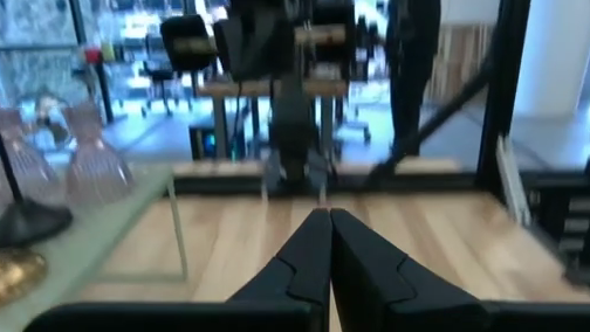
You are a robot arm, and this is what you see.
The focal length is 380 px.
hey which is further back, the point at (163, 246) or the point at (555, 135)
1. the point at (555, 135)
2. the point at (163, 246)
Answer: 1. the point at (555, 135)
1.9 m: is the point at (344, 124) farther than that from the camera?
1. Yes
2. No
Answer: 1. Yes
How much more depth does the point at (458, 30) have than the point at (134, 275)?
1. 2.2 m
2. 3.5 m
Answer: 2. 3.5 m
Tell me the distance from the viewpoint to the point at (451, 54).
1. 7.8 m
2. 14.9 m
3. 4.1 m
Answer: 3. 4.1 m
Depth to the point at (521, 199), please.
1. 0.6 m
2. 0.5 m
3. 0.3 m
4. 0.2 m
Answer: 1. 0.6 m
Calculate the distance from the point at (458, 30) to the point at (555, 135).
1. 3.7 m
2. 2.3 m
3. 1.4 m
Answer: 3. 1.4 m
